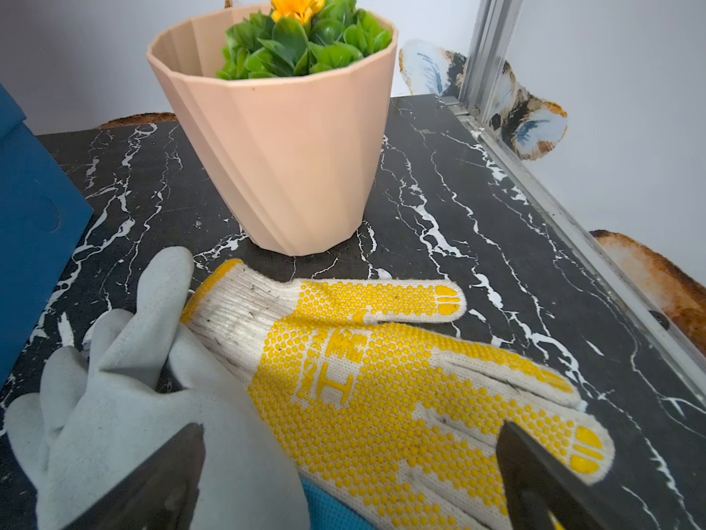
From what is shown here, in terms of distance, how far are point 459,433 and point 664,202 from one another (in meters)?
0.252

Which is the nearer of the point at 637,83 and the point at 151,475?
the point at 151,475

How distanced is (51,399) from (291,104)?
17.9cm

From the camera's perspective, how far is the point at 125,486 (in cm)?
6.4

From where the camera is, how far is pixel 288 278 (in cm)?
21.7

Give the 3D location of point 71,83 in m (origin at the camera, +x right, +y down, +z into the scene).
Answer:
(-0.344, -0.207, 0.363)

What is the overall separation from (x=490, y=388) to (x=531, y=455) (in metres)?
0.068

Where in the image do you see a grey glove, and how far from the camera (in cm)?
(133,413), 12.4 cm

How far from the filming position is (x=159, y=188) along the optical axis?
0.288 metres

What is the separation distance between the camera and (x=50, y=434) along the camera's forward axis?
0.135 meters

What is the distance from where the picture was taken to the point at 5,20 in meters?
0.319

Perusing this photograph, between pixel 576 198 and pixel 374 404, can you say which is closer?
pixel 374 404

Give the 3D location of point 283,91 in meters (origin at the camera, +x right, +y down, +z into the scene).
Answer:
(-0.030, -0.070, 0.129)

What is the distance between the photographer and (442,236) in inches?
9.54

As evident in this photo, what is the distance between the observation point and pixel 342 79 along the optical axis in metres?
0.134

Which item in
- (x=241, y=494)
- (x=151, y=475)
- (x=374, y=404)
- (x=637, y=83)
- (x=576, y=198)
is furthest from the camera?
(x=576, y=198)

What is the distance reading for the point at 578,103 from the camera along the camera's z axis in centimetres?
30.0

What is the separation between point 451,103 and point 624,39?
189 millimetres
